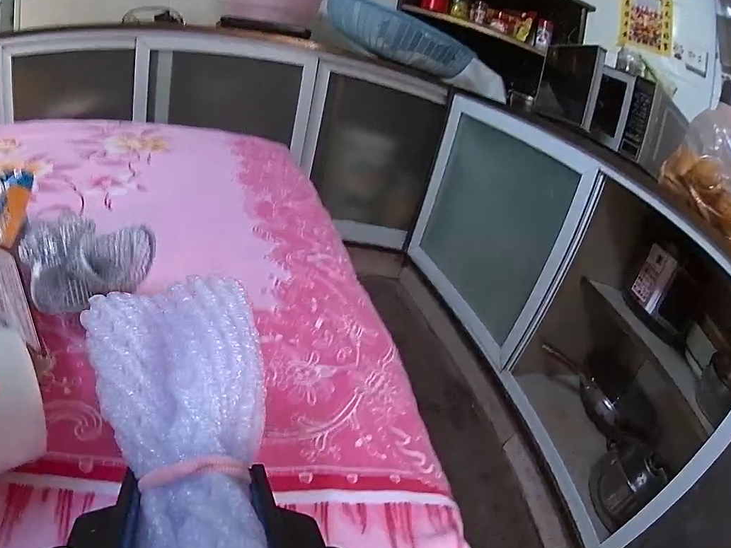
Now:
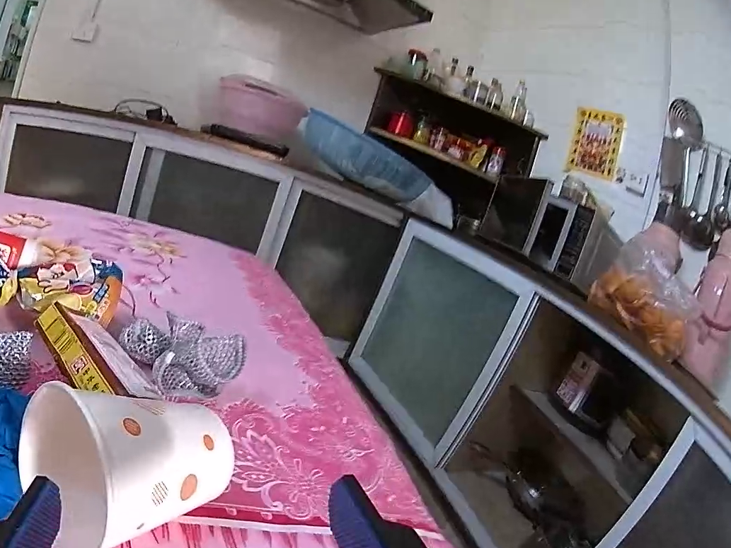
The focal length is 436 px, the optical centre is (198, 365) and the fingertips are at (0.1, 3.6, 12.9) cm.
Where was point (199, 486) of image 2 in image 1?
out of view
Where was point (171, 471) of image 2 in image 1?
out of view
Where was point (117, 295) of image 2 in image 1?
[24, 204]
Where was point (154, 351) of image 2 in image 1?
[55, 262]
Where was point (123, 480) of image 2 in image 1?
out of view
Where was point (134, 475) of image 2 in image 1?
out of view
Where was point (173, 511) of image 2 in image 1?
out of view
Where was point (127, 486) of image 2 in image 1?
out of view
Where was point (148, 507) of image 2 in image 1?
out of view
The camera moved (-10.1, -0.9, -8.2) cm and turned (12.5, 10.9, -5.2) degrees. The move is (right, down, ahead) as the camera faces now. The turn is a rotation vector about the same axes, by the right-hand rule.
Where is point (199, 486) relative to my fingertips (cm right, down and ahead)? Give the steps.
Match in image 1: out of view, so can't triangulate
Depth ≈ 18.8 cm
Right of the camera = (x - centre x) × depth / focal length = (199 - 198) × 18.8 / 436 = 0.0 cm
Down from the camera = (y - centre y) × depth / focal length = (486 - 365) × 18.8 / 436 = 5.2 cm
From the fingertips = (right, down, depth) - fingertips = (0.0, 5.2, 18.8) - (0.1, 3.6, 12.9) = (-0.1, 1.6, 5.9) cm
Between the fingers? no
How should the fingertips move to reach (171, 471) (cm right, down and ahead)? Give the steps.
Match in image 1: out of view, so can't triangulate
Depth ≈ 17.2 cm
Right of the camera = (x - centre x) × depth / focal length = (171 - 198) × 17.2 / 436 = -1.1 cm
Down from the camera = (y - centre y) × depth / focal length = (471 - 365) × 17.2 / 436 = 4.2 cm
From the fingertips = (right, down, depth) - fingertips = (-1.1, 4.2, 17.2) - (0.1, 3.6, 12.9) = (-1.2, 0.6, 4.3) cm
Between the fingers? no
